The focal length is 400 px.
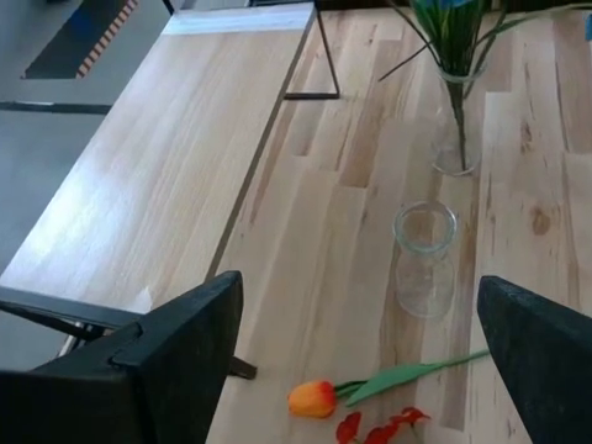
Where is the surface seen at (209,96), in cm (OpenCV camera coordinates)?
(-8.9, -13.0, 42.3)

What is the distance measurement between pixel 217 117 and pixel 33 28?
128.78 inches

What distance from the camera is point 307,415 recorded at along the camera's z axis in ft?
1.170

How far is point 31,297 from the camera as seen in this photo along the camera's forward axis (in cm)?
30.9

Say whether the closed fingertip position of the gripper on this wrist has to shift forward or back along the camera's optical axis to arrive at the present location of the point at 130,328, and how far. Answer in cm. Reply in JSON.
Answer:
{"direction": "back", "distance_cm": 3.3}

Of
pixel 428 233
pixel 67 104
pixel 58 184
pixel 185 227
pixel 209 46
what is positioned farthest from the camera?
pixel 67 104

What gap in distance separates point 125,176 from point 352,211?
24.8 cm

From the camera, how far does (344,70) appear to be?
0.617 m

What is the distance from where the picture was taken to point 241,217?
523mm

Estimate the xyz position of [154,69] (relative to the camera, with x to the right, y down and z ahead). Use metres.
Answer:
(-0.161, -0.175, 0.474)

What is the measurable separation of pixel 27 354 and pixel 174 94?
60.79 inches

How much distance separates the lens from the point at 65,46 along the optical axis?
8.794 ft

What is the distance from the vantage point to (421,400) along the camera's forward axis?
0.357 meters

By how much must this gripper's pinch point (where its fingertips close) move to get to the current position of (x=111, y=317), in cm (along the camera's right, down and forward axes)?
(-14.2, 4.4, 16.8)

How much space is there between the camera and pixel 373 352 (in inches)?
15.43

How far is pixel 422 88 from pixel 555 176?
0.220m

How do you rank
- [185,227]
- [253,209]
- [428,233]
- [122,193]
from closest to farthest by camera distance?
[428,233]
[185,227]
[122,193]
[253,209]

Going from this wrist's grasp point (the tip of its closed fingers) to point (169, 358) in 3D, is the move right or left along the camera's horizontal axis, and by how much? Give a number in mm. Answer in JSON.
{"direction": "left", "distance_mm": 41}

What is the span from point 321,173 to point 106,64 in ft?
7.887

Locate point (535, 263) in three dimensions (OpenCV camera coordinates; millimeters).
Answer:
(247, 43, 391)

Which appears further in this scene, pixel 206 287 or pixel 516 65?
pixel 516 65

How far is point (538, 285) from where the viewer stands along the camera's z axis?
1.243 ft

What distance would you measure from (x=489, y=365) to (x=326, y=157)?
318 mm

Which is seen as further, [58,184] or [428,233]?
[58,184]

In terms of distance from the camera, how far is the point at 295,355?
0.412 m

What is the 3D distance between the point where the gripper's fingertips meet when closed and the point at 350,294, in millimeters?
329

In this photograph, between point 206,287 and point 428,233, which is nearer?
point 206,287
